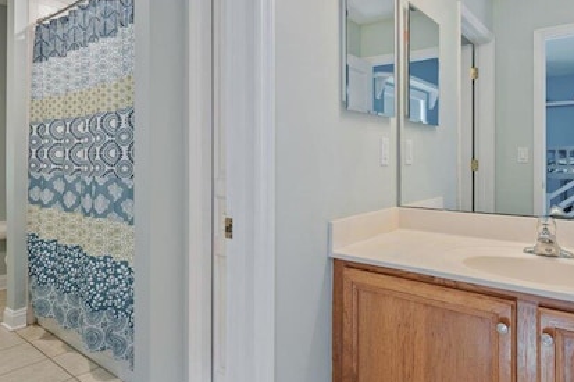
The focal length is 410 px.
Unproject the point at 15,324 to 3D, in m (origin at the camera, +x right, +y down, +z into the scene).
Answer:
(-1.76, 0.85, 2.90)

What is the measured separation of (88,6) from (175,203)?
1.31 m

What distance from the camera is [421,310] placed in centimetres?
126

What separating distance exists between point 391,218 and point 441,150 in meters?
0.38

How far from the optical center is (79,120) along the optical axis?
7.62ft

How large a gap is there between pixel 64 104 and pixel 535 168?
8.13 ft

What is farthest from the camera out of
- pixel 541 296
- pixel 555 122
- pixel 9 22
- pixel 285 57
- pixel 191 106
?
pixel 9 22

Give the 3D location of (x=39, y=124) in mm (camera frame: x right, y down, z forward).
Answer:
(-1574, -438, 2710)

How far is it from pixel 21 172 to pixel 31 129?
30 cm

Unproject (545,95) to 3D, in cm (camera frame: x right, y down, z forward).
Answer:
(102, -38, 153)

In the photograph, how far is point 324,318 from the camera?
1.47m

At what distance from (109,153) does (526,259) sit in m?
1.89

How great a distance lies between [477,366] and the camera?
116 centimetres

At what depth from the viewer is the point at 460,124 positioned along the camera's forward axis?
174cm

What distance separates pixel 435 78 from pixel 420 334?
42.9 inches

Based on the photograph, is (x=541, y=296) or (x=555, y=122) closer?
(x=541, y=296)

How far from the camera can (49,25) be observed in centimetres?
261

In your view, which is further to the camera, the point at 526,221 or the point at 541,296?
the point at 526,221

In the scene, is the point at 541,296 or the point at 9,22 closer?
the point at 541,296

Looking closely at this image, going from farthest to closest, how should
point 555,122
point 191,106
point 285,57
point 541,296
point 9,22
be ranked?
point 9,22, point 191,106, point 555,122, point 285,57, point 541,296

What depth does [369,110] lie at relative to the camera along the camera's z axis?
1.60 m

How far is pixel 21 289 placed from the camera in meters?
2.96

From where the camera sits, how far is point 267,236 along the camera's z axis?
1244mm
